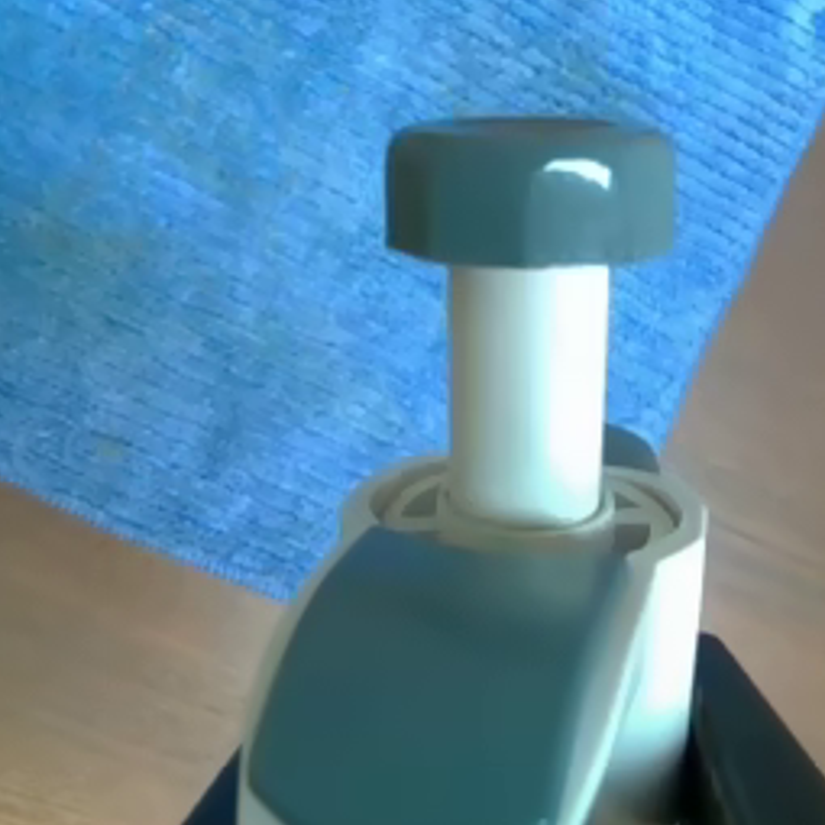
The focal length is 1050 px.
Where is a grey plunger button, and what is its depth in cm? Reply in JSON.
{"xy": [522, 195], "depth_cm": 6.7}
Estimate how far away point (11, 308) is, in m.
0.343
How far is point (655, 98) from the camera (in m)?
0.406
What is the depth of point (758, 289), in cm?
41.9
